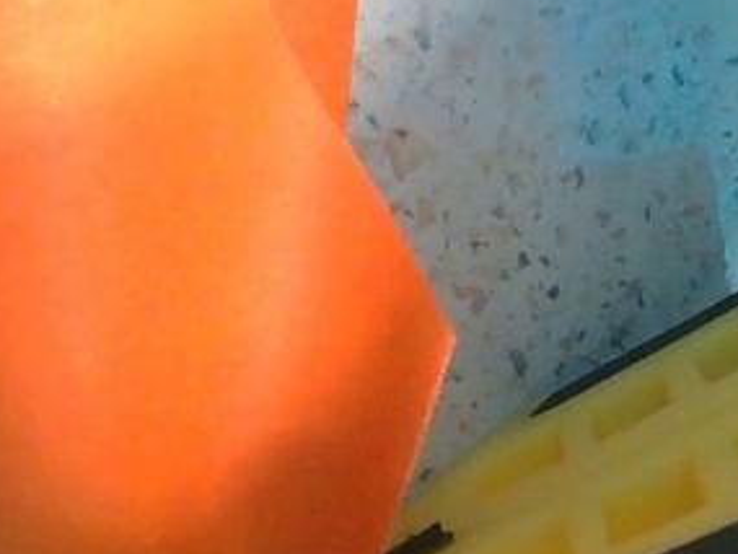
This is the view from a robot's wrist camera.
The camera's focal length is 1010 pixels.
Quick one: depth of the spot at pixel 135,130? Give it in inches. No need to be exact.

3 inches.

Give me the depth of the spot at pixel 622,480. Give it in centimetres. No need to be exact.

8 centimetres.

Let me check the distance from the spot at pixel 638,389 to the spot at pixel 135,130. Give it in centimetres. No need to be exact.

5 centimetres.

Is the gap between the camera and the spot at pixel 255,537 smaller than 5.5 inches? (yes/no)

Yes.

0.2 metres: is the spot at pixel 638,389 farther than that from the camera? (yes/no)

No.

